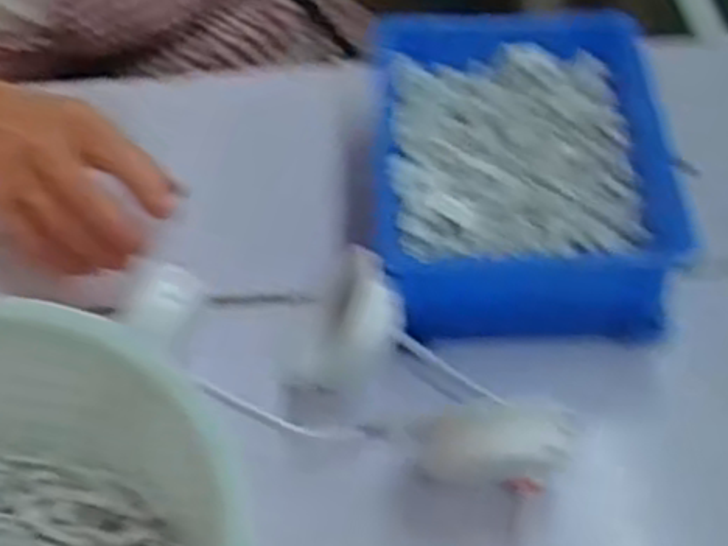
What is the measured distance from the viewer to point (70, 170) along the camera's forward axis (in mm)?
531

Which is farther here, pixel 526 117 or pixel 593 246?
pixel 526 117

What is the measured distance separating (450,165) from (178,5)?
1.136ft

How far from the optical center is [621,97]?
1.968ft

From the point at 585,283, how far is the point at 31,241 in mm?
278

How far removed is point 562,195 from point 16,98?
0.29 metres

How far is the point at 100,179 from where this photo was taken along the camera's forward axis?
0.53m

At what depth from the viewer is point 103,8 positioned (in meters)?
0.78

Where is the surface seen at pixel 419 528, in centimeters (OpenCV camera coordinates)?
(2.5, 11.5, 47.1)

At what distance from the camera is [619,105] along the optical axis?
0.60 metres

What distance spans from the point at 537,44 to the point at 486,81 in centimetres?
4.8

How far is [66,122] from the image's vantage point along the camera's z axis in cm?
53.9

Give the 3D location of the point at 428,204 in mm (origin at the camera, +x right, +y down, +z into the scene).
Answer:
(33, -35, 543)

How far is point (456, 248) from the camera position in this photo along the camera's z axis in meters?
0.52

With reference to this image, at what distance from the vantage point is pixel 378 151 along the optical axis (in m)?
0.55

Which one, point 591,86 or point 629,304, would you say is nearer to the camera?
point 629,304

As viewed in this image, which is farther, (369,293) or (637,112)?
(637,112)

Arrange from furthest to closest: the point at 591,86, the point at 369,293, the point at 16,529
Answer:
1. the point at 591,86
2. the point at 369,293
3. the point at 16,529

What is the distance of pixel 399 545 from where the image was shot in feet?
1.55

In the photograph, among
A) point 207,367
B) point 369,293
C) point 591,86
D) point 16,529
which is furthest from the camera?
point 591,86

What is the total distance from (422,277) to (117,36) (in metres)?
0.39

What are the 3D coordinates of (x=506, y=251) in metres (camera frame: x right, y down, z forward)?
(0.069, -0.010, 0.517)

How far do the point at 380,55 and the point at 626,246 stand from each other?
205 mm
